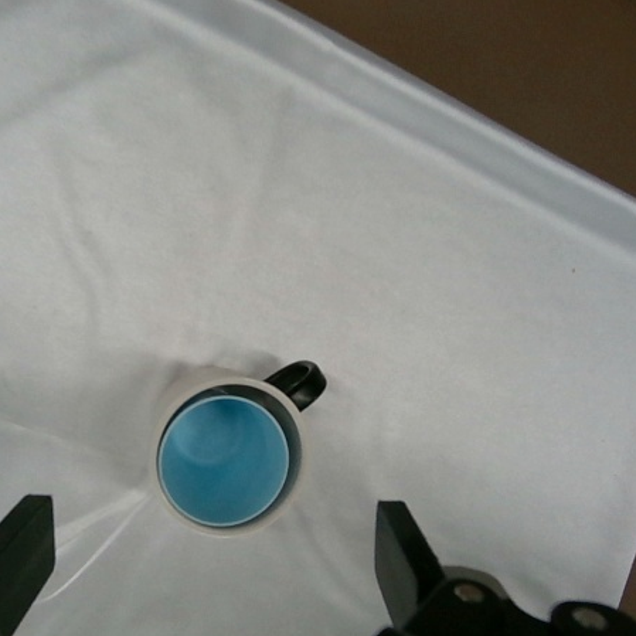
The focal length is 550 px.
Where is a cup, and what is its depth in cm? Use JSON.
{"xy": [225, 446], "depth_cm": 35.6}
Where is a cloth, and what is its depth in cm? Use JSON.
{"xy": [81, 187], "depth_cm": 36.5}
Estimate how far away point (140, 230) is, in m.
0.37
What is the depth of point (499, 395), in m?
0.43
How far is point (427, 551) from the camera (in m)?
0.12
